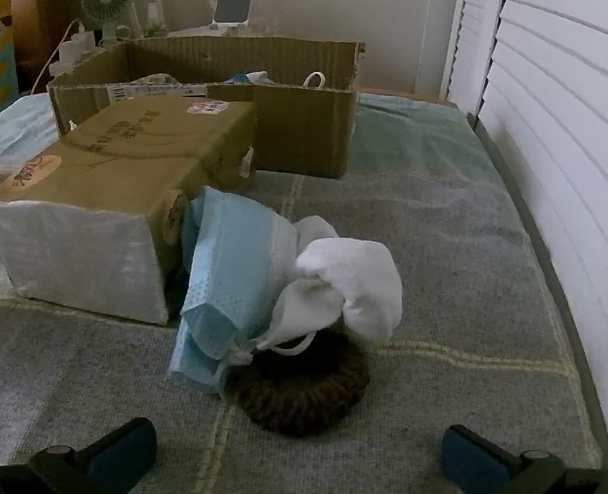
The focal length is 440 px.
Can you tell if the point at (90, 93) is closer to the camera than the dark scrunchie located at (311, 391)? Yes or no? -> no
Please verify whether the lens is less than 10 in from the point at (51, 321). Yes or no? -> yes
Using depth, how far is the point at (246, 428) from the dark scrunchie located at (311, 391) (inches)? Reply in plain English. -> The distance separating the point at (246, 428) and the dark scrunchie located at (311, 391) is roughly 1.1 in.
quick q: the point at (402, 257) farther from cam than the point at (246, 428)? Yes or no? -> yes
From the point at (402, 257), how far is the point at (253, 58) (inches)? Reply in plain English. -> In the real scene, the point at (402, 257) and the point at (253, 58) are separated by 10.0 in, point to point.
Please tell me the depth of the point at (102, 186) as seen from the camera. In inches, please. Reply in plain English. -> The point at (102, 186) appears at a camera distance of 6.6 in.
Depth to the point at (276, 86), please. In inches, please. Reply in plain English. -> The estimated depth of the point at (276, 86) from the camera is 10.2 in.
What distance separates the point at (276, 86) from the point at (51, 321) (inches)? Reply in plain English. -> distance from the point at (276, 86) to the point at (51, 321) is roughly 7.1 in
